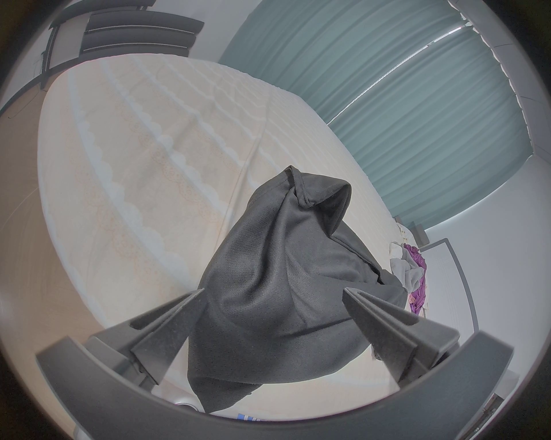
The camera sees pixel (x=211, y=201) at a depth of 149 millimeters.
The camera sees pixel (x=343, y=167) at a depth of 604 millimeters.
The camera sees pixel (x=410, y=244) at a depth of 982 millimeters.
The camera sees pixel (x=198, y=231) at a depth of 128 millimeters.
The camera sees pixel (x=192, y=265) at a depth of 113 millimeters.
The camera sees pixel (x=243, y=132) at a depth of 238 millimeters.
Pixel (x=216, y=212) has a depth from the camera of 148 millimeters.
